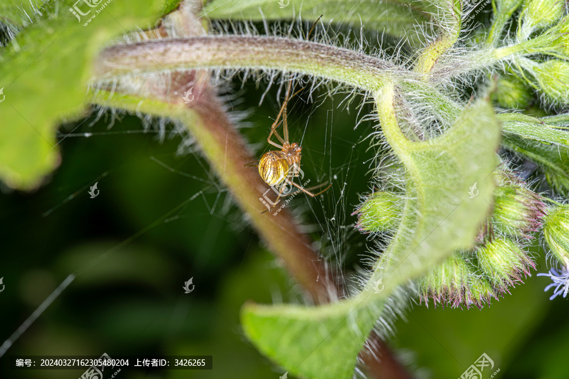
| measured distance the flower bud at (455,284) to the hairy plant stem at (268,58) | 2.3 cm |
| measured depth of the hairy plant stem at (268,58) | 5.3 cm |
